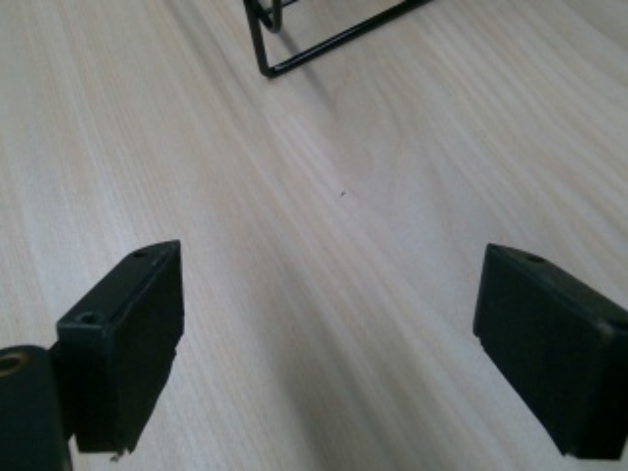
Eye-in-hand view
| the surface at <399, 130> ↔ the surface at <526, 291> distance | 10.4 centimetres |
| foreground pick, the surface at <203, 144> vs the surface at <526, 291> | The surface at <526, 291> |
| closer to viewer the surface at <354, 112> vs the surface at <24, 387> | The surface at <24, 387> |
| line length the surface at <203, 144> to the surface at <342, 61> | 7.0 centimetres |
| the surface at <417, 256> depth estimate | 15.4 centimetres |
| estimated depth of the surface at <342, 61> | 18.6 centimetres |
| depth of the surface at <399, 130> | 17.3 centimetres |
